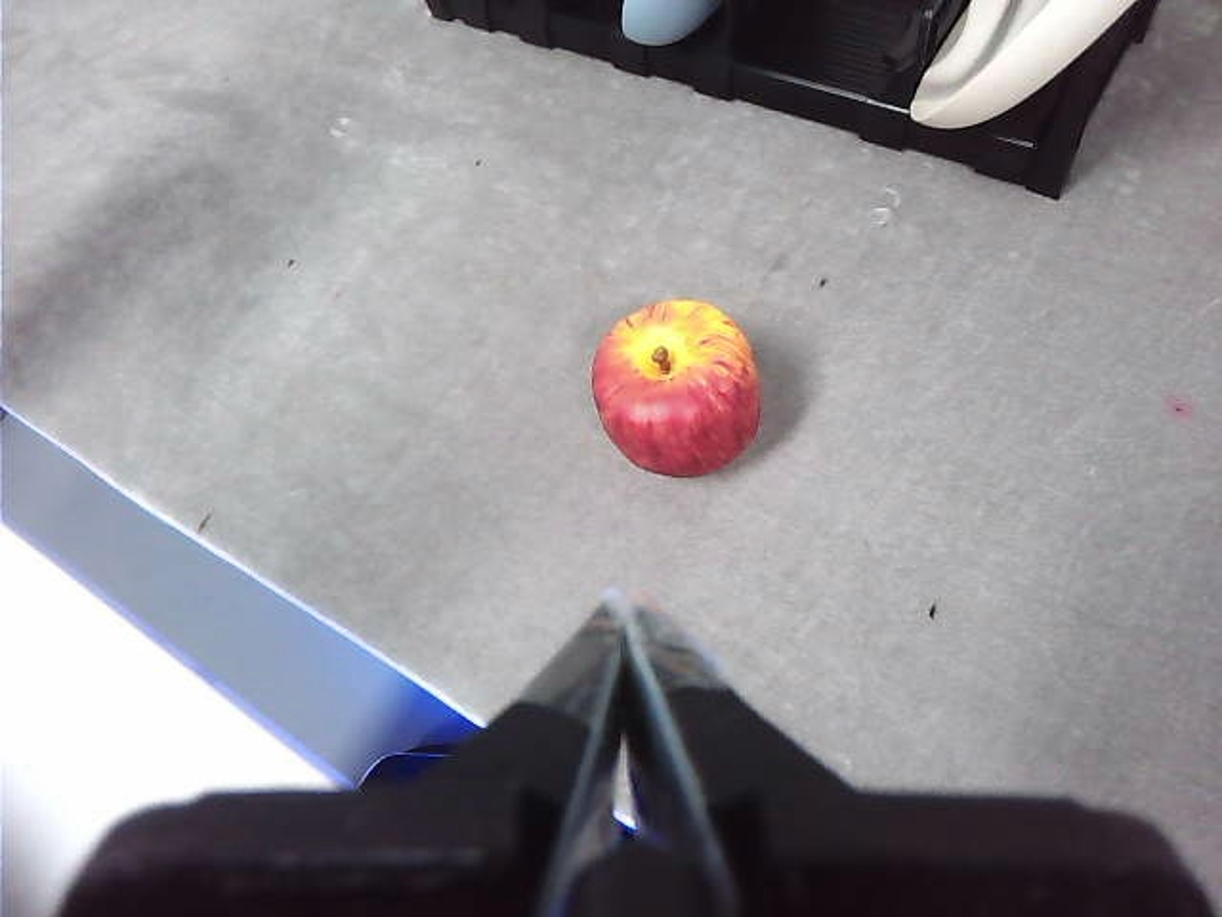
How wide is the apple, for grasping purposes?
A) 28 cm
B) 17 cm
C) 7 cm
D) 11 cm
-> C) 7 cm
Where along the depth axis is the apple, counting from the camera?
A) 54 cm
B) 34 cm
-> B) 34 cm
